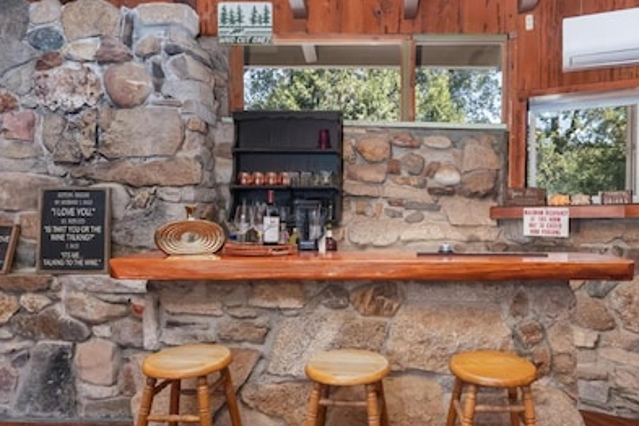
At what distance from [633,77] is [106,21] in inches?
122

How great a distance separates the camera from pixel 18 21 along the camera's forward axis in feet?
9.88

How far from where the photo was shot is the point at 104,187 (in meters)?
2.85

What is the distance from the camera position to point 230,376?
5.57 feet

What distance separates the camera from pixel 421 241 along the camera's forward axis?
2902 mm

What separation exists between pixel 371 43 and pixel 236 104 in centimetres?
100

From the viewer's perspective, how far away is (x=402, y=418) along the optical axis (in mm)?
1710

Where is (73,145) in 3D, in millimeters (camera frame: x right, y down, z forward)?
(-1393, -387, 2904)

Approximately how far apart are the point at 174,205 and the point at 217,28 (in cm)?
124

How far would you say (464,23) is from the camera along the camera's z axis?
2925 millimetres

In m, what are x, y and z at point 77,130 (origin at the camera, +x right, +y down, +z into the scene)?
(-1.38, -0.47, 2.91)

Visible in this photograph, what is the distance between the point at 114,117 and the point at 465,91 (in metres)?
2.18

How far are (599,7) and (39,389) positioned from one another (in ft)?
13.0

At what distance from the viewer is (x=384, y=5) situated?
3.02m

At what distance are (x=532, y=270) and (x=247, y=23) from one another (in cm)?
249

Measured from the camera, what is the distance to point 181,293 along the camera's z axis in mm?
1888

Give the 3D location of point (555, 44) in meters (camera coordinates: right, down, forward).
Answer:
(1.48, -1.05, 2.71)

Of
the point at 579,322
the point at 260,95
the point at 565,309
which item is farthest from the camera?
the point at 260,95

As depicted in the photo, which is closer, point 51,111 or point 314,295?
point 314,295

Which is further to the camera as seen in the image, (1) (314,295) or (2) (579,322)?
(2) (579,322)

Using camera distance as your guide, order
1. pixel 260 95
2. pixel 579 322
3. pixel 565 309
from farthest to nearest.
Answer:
pixel 260 95
pixel 579 322
pixel 565 309

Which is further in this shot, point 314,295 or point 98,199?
point 98,199

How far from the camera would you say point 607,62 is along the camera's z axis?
2515 millimetres
